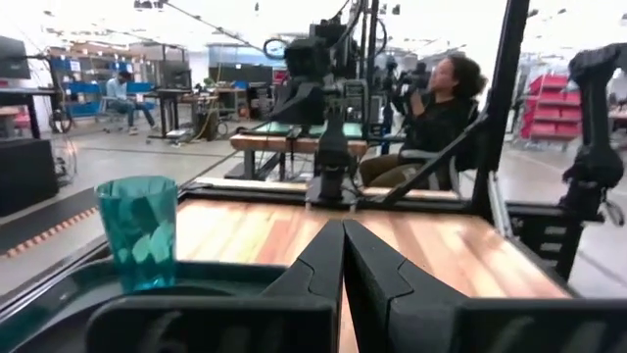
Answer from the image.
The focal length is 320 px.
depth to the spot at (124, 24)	563 cm
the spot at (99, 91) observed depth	567 cm
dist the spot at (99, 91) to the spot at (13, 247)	431 cm
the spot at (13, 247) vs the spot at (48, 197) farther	The spot at (48, 197)
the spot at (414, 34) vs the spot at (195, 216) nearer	The spot at (195, 216)
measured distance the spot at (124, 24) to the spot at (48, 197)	389 cm
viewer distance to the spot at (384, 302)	6 cm
